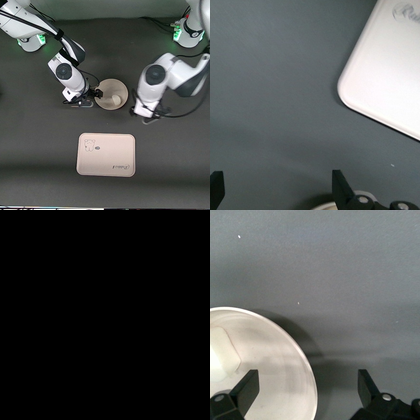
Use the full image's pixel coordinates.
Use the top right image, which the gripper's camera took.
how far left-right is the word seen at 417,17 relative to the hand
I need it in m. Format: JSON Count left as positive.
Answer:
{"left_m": -0.209}
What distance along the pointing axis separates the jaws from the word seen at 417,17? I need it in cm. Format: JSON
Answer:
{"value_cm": 14.2}
